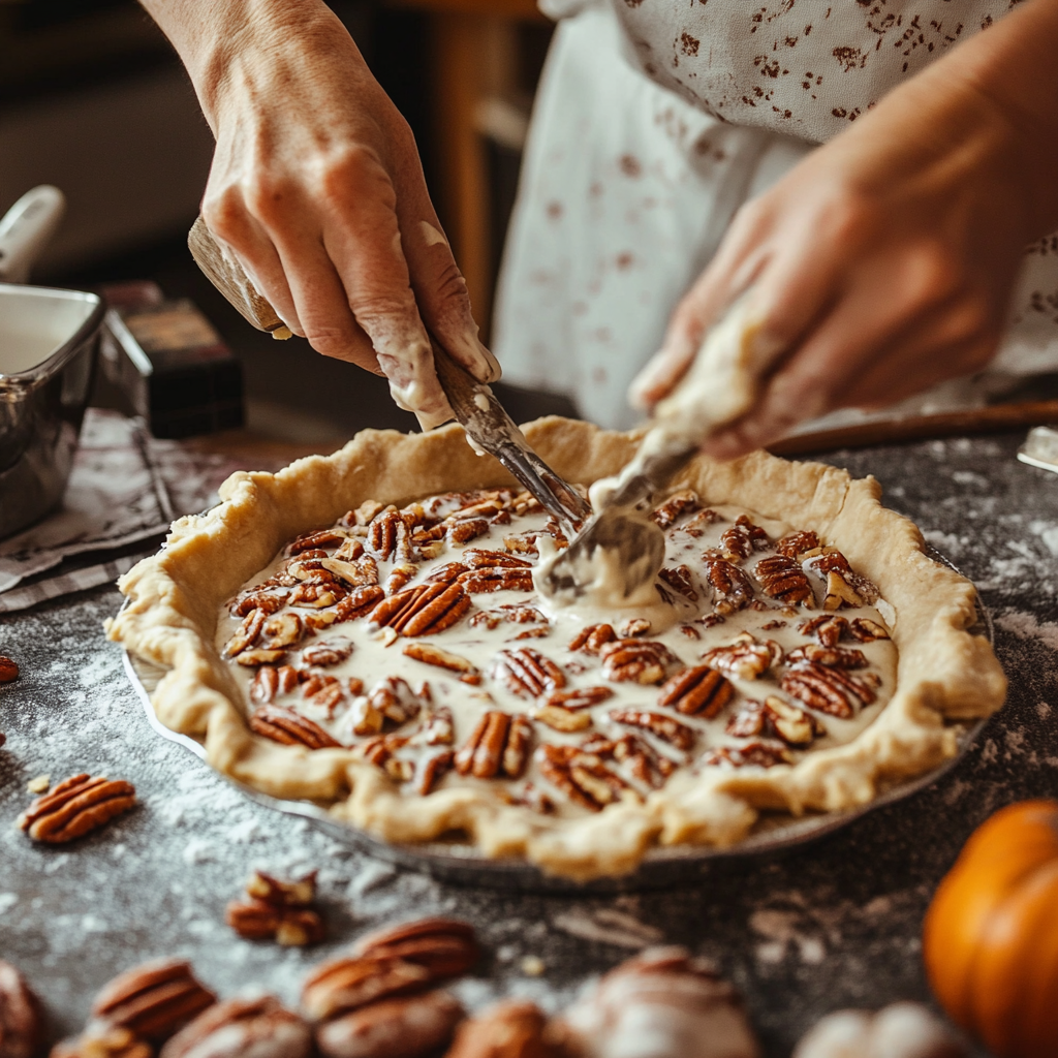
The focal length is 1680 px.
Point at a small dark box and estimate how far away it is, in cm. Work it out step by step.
Location: (170, 363)
Endpoints: (106, 288), (224, 429)
Size in pixels = √((224 − 106)² + (429 − 288)²) = 184 px
Physical size ≈ 7.6 cm
Depth = focal length × physical size / size in pixels = 1680 × 7.6 / 184 = 69.4 cm
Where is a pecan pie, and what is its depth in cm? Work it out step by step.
Location: (529, 692)
Endpoints: (111, 628), (999, 673)
Size in pixels = √((999 − 111)² + (673 − 628)²) = 889 px
Physical size ≈ 26.9 cm
Depth = focal length × physical size / size in pixels = 1680 × 26.9 / 889 = 50.8 cm
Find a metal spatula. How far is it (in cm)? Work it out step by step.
Location: (450, 379)
Endpoints: (187, 243), (590, 509)
Size in pixels = √((590 − 187)² + (509 − 243)²) = 483 px
Physical size ≈ 15.8 cm
Depth = focal length × physical size / size in pixels = 1680 × 15.8 / 483 = 55.0 cm
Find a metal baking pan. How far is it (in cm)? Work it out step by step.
Location: (531, 876)
Endpoints: (150, 723), (943, 775)
Size in pixels = √((943 − 150)² + (775 − 723)²) = 795 px
Physical size ≈ 20.9 cm
Depth = focal length × physical size / size in pixels = 1680 × 20.9 / 795 = 44.2 cm
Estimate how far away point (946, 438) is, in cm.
70.7
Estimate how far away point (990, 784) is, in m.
0.50
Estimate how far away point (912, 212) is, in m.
0.42
